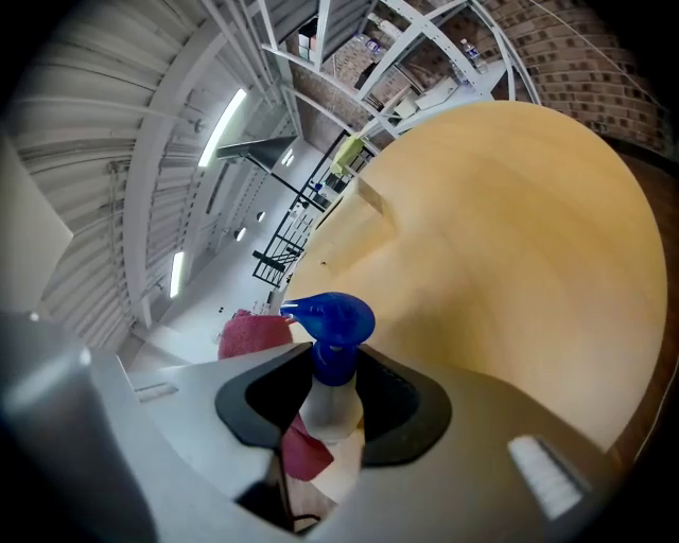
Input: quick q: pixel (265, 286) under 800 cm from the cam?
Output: Yes.
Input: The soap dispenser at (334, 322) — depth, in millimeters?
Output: 85
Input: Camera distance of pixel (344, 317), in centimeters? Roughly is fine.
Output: 9
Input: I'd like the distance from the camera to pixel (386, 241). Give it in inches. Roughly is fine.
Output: 11
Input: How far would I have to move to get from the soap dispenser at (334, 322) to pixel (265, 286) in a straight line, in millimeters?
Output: 5928
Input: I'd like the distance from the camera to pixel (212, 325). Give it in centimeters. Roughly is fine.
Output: 335
